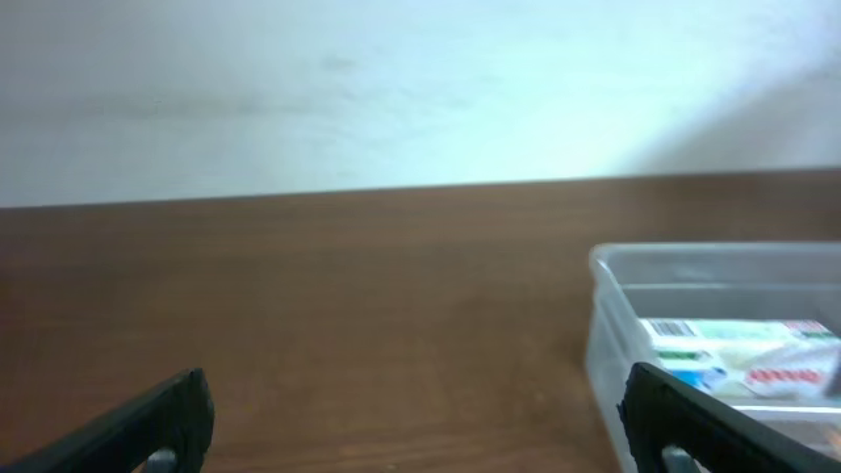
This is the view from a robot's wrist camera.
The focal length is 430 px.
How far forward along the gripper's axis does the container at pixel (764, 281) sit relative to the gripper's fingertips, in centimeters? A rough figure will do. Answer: around 17 centimeters
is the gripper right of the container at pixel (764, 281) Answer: no
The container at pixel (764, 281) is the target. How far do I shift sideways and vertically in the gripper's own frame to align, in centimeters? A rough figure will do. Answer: 23 centimeters to the right; 8 centimeters down
